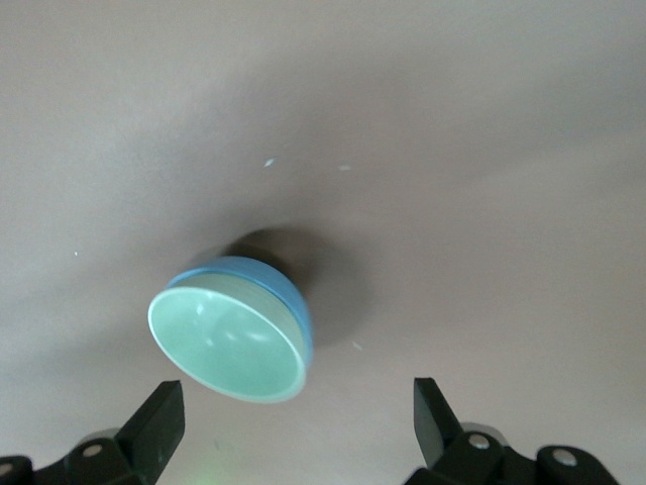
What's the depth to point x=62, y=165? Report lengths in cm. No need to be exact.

34 cm

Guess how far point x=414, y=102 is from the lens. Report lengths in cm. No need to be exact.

26 cm

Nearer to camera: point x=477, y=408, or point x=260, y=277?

point x=260, y=277

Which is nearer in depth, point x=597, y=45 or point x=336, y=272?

point x=597, y=45

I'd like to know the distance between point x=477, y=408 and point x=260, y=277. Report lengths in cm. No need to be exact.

26 cm

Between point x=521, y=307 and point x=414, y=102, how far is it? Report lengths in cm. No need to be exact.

19 cm

